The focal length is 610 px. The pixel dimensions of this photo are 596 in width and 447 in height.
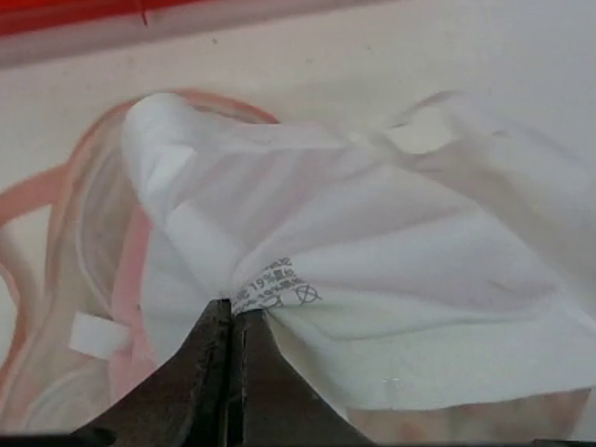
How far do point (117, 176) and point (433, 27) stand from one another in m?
0.250

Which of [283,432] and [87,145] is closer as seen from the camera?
[283,432]

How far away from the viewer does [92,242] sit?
0.401m

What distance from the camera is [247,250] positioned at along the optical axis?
157 mm

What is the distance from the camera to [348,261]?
0.154 meters

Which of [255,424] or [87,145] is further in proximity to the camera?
[87,145]

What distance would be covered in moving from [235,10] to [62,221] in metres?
0.189

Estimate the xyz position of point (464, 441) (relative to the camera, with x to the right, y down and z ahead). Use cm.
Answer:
(11.4, 14.9, 41.8)

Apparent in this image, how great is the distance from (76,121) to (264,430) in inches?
14.79

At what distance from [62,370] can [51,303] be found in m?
0.044

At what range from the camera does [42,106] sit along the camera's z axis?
1.332ft

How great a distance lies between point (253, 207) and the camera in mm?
165

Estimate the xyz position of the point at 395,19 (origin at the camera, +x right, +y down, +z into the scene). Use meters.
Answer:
(0.070, -0.148, 0.437)

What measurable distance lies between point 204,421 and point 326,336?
0.078m

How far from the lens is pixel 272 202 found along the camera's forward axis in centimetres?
16.6

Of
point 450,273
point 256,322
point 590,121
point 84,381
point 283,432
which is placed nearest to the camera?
point 283,432

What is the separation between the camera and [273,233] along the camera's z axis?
0.155m

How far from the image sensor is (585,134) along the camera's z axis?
44.5 cm

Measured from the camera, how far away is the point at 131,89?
0.413 m

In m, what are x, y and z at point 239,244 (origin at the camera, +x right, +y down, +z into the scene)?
(-0.015, 0.005, 0.158)

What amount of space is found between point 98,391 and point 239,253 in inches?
11.23

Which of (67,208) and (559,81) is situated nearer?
(67,208)

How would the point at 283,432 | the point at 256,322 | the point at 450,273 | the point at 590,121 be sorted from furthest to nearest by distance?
the point at 590,121 → the point at 450,273 → the point at 256,322 → the point at 283,432
